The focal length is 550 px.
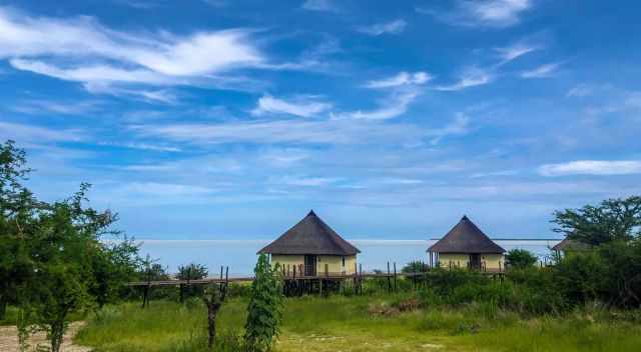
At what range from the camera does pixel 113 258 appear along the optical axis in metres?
11.7

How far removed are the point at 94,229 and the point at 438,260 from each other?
1371 inches

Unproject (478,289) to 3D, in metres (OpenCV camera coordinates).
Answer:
(6.02, 4.34, 20.88)

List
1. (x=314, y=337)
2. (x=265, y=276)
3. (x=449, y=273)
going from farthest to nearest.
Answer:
(x=449, y=273), (x=314, y=337), (x=265, y=276)

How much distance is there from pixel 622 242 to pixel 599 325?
5115 mm

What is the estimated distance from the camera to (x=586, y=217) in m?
33.4

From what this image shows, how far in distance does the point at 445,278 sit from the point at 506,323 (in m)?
10.1

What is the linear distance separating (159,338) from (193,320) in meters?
3.70

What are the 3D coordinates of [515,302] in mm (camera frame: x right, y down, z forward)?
(6721, 4371, 18859)

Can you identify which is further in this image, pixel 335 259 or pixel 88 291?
pixel 335 259

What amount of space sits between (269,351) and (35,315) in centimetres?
506

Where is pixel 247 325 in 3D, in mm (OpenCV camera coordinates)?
(-1565, 3227, 11781)

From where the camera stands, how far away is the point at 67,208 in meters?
10.3

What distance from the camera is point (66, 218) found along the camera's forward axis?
9.63 meters

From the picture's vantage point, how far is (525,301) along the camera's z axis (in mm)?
18406

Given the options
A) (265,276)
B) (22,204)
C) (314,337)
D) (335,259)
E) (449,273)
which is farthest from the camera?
(335,259)

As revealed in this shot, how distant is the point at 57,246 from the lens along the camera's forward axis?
30.9 ft

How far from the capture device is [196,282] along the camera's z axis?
30.2 meters

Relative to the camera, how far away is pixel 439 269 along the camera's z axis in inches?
1059

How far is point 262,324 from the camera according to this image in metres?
11.6

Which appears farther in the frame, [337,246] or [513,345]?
[337,246]

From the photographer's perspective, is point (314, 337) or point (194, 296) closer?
point (314, 337)

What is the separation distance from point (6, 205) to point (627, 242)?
1839 centimetres
